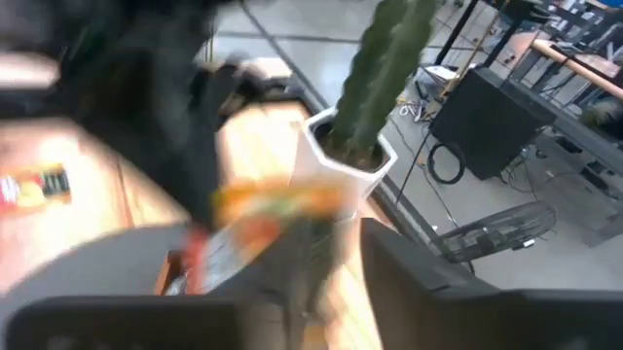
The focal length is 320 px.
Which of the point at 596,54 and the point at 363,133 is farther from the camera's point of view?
the point at 596,54

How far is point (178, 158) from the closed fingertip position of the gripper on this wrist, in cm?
7.2

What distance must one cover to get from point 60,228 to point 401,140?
2246 mm

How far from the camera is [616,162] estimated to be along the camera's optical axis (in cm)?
208.5

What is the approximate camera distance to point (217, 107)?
158 millimetres

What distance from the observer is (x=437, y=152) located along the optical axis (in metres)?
2.297

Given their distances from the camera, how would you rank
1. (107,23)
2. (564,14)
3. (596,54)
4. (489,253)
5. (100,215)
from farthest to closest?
(564,14)
(596,54)
(489,253)
(100,215)
(107,23)

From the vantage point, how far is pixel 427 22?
0.313m

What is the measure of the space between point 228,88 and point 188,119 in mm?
40

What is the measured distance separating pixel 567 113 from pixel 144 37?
302.4cm

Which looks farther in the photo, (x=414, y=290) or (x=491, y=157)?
(x=491, y=157)

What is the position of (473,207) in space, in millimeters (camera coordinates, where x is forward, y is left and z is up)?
(2061, -1083, -202)

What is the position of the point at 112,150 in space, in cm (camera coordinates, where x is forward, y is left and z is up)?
(13.1, 8.2, 1.1)

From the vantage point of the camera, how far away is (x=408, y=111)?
2.700 m

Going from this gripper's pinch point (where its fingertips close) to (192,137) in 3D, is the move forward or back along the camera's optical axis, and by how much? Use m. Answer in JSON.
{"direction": "forward", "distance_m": 0.025}

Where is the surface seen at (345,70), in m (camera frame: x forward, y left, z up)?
(2.931, -0.337, 0.993)

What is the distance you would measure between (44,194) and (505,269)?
208.6 cm

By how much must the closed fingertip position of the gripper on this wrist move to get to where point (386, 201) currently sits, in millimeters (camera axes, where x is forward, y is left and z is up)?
(463, -131, -27)

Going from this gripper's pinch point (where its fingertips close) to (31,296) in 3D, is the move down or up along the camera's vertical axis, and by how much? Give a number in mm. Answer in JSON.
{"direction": "down", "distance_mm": 107}

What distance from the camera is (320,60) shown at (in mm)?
2907

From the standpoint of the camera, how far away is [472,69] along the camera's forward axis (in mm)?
2123

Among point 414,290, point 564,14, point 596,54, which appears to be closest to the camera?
point 414,290

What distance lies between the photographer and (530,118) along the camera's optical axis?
6.565ft

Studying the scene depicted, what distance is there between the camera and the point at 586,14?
2679 mm

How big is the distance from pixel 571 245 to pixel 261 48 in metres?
2.790

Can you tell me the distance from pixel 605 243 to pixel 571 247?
385 millimetres

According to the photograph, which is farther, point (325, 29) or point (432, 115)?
point (325, 29)
